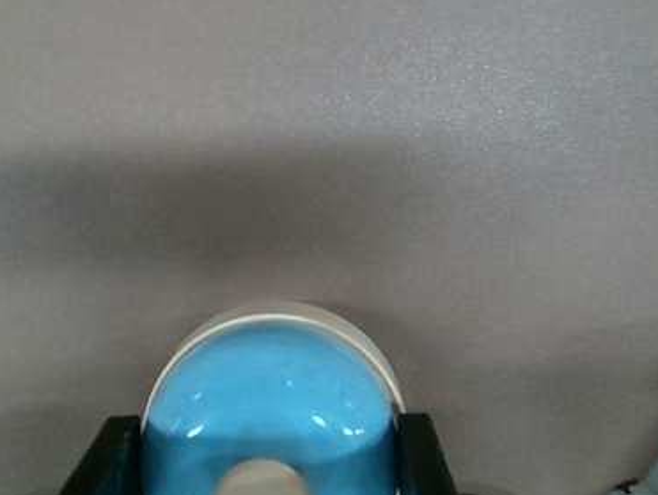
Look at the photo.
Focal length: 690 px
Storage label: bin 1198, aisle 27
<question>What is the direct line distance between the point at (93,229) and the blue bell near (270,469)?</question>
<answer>7.5 centimeters</answer>
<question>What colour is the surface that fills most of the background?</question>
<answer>It's a brownish grey.</answer>
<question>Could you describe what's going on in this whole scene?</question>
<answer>A shiny, rounded object with a pale rim and a pale round knob sits between two black gripper fingers at the bottom of the view. Behind it is a plain, lightly textured surface with soft shadows across it. A small part of something else just shows in the bottom right corner.</answer>
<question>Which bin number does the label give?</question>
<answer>Bin 1198</answer>
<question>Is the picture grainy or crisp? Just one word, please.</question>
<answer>Grainy</answer>
